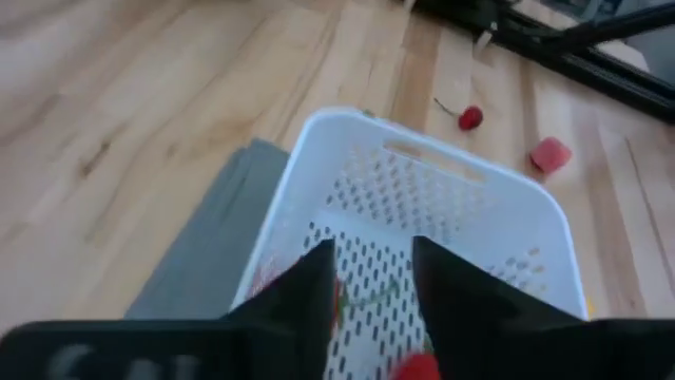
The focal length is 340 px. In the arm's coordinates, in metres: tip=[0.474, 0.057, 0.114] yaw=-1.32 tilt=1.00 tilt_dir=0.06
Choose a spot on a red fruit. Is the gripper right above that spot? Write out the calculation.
Red fruit: at (552, 154)
Spot straight below the gripper: (301, 336)
Gap right in the picture ≈ 0.227 m
Gap up in the picture ≈ 0.174 m
Picture right, in the arm's axes = (cos(yaw), sin(yaw)) = (cos(-1.32), sin(-1.32)) = (0.248, -0.969)
Picture up, in the arm's axes = (-sin(yaw), cos(yaw)) = (0.969, 0.248)
Move = gap right · picture right + gap up · picture up = 0.227 · (0.248, -0.969) + 0.174 · (0.969, 0.248) = (0.225, -0.177) m
Target = tip + move = (0.474, 0.057) + (0.225, -0.177) = (0.699, -0.120) m
Length of the move = √(0.225² + (-0.177)²) = 0.286 m
Lined up (within 0.02 m)? 0.286 ≥ 0.02, so no
